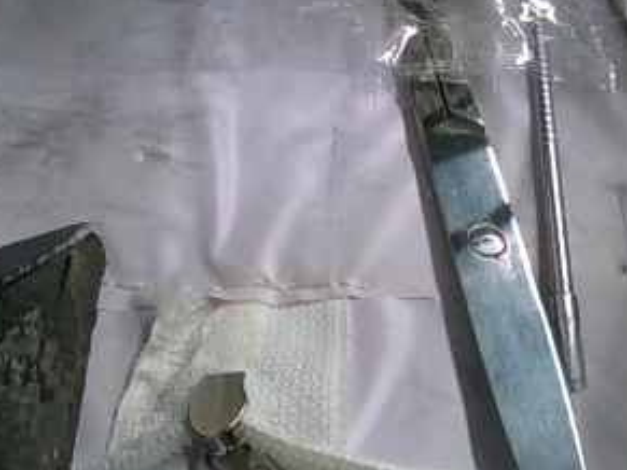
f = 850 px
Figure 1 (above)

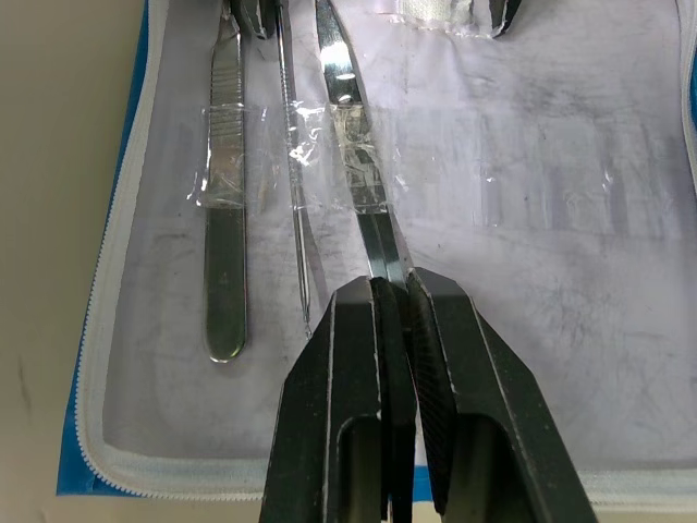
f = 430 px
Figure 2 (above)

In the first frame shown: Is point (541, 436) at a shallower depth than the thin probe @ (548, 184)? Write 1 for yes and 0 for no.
1
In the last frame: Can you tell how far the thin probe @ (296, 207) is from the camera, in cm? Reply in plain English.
Looks like 12.0 cm.
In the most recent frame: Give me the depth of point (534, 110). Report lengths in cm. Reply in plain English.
Roughly 13.0 cm from the viewpoint.
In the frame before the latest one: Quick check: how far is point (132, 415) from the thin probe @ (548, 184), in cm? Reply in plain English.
6.0 cm
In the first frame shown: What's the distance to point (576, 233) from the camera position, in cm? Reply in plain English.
I'd say 10.8 cm.
